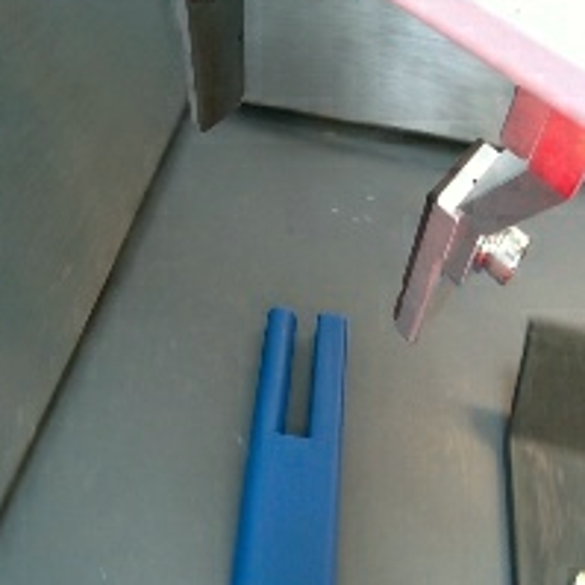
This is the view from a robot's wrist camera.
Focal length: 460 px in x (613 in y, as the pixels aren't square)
Which is closer to where the photo was taken from, the spot at pixel column 486, row 301 or the spot at pixel column 13, row 530? Answer: spot at pixel column 13, row 530
In three-dimensional space, how far apart are the spot at pixel column 251, row 424 and the spot at pixel column 80, row 512 (millimetres)? A rough figure will do. Answer: 78
Tell me how far into the scene the spot at pixel column 577, row 230 sits, measured from the camera. Measure in millimetres. A rough figure will do. Answer: 273
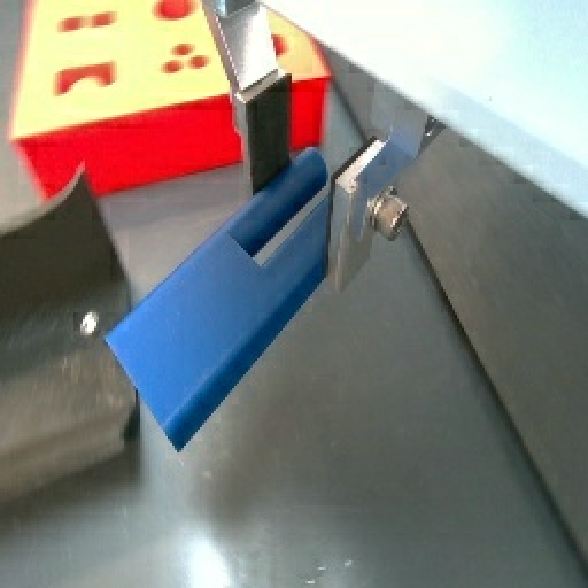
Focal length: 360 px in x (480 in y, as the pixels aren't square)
Which is closer to where the photo was taken from, the spot at pixel column 88, row 290 or the spot at pixel column 47, row 492? Answer: spot at pixel column 47, row 492
In three-dimensional space, how far apart are the spot at pixel column 547, row 272 and the spot at pixel column 228, row 446 (millimetres)? A rough figure will do. Answer: 196
Tell me how far into the scene the spot at pixel column 547, row 272 sits, measured from the camera. Measure in millimetres. A rough figure will do. Answer: 203
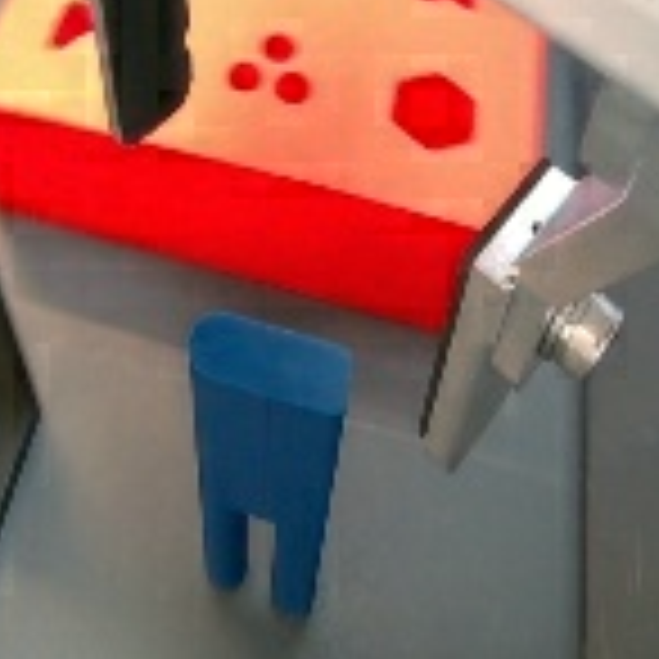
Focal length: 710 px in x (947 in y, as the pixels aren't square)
In three-dimensional space, how far apart are the spot at pixel column 51, row 363 and the spot at pixel column 69, row 570 (millimetres)? A rough figure will do. Answer: 69
Tell me how far into the scene the spot at pixel column 286, row 128 sits, measured from the camera. Measure in millimetres. A rough figure will do. Answer: 277
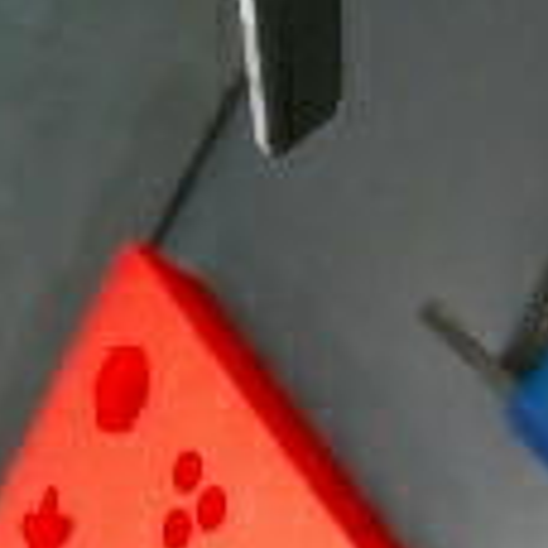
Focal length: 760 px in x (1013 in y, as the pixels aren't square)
In three-dimensional space, how far apart are the spot at pixel column 535, row 338 and the spot at pixel column 449, row 391 (millimetres)? A rough figure will do. Answer: 44
Tell me how far into the scene the spot at pixel column 535, row 338 sits, measured from the camera. Measure in millimetres. A rough figure will do. Answer: 304
